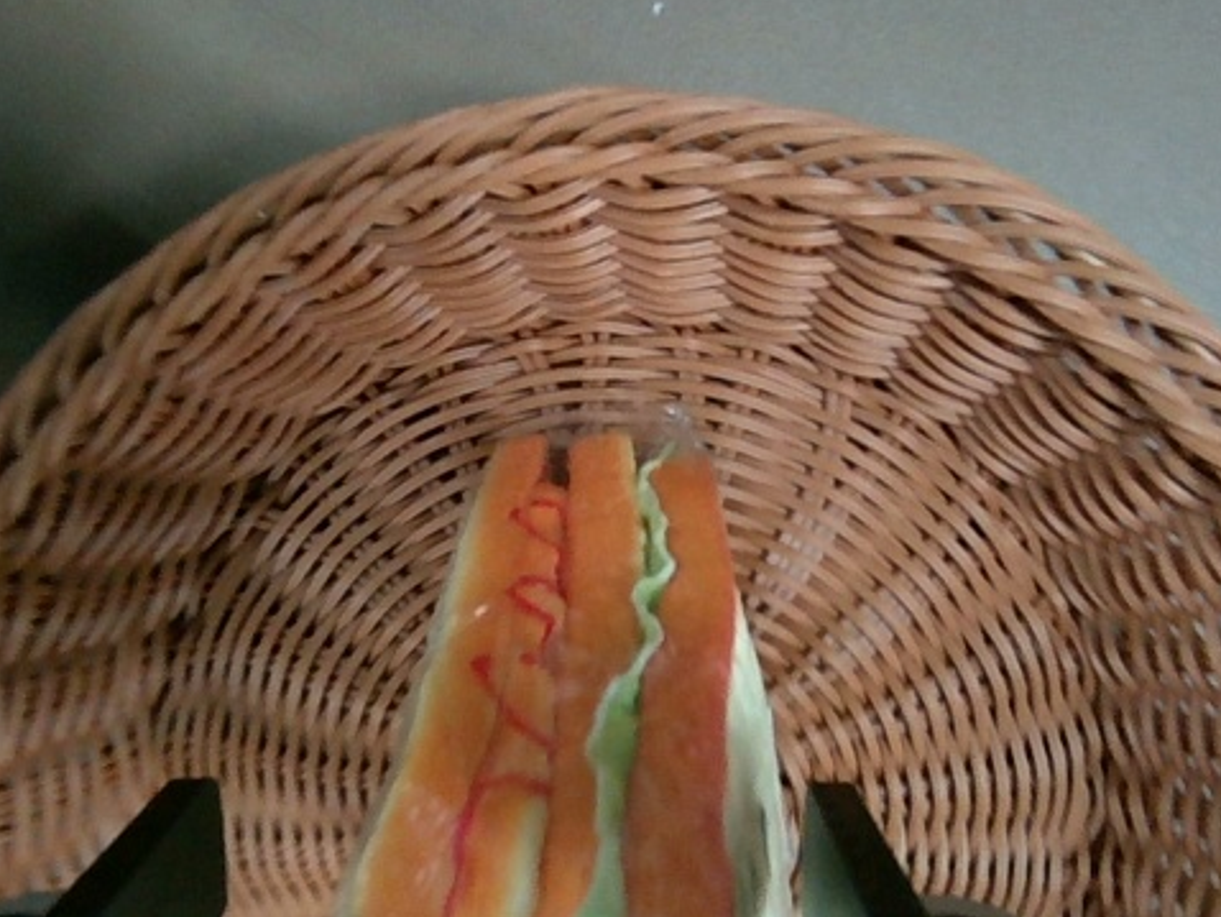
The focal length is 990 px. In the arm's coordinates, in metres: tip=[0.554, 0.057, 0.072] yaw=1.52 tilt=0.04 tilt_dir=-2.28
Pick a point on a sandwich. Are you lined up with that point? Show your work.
Sandwich: at (588, 726)
Where the gripper would land: (521, 800)
Error right in the image ≈ 0.012 m
Error up in the image ≈ 0.023 m
Image right, in the arm's axes = (cos(yaw), sin(yaw)) = (cos(1.52), sin(1.52)) = (0.051, 0.999)
Image up, in the arm's axes = (-sin(yaw), cos(yaw)) = (-0.999, 0.051)
Move = error right × image right + error up × image up = 0.012 × (0.051, 0.999) + 0.023 × (-0.999, 0.051) = (-0.022, 0.013) m
Goal = tip + move = (0.554, 0.057) + (-0.022, 0.013) = (0.532, 0.070) m
Length of the move = √((-0.022)² + 0.013²) = 0.026 m
Lined up (within 0.02 m)? 0.026 ≥ 0.02, so no
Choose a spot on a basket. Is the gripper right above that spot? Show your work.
Basket: at (994, 494)
Where the gripper would land: (521, 800)
Error right in the image ≈ 0.094 m
Error up in the image ≈ 0.042 m
Image right, in the arm's axes = (cos(yaw), sin(yaw)) = (cos(1.52), sin(1.52)) = (0.051, 0.999)
Image up, in the arm's axes = (-sin(yaw), cos(yaw)) = (-0.999, 0.051)
Move = error right × image right + error up × image up = 0.094 × (0.051, 0.999) + 0.042 × (-0.999, 0.051) = (-0.037, 0.096) m
Goal = tip + move = (0.554, 0.057) + (-0.037, 0.096) = (0.517, 0.153) m
Length of the move = √((-0.037)² + 0.096²) = 0.103 m
Lined up (within 0.02 m)? 0.103 ≥ 0.02, so no
